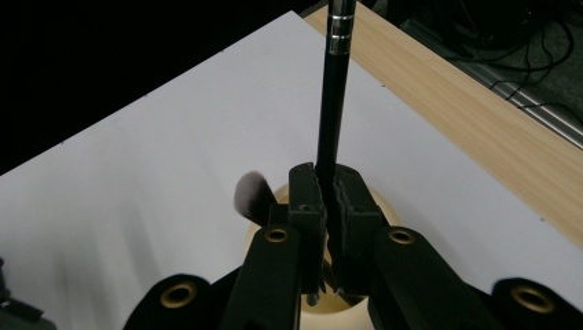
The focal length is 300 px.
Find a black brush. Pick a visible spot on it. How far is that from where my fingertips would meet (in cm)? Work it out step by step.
Where the fingertips would meet: pixel (314, 182), depth ≈ 11.2 cm
Black brush: pixel (253, 194), depth ≈ 17.4 cm
Forward = object depth - fingertip depth = 17.4 - 11.2 = 6.2 cm
Right of the fingertips ≈ -3.1 cm
Down from the fingertips ≈ 1.1 cm
Straight-line distance = √(forward² + right² + down²) = √(6.2² + (-3.1)² + 1.1²) = 7.0 cm
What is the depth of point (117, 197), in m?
0.35
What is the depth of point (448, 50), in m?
1.31
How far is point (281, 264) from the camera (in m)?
0.06
